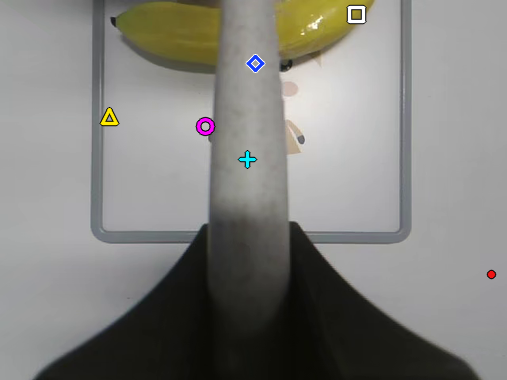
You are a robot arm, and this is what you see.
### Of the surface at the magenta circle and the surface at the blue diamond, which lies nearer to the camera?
the surface at the blue diamond

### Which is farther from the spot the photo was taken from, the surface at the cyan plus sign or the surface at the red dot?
the surface at the red dot

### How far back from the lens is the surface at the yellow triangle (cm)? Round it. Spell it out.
twenty-seven centimetres

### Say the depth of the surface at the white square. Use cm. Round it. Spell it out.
twenty-five centimetres

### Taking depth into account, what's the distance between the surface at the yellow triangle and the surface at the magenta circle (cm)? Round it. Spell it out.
seven centimetres

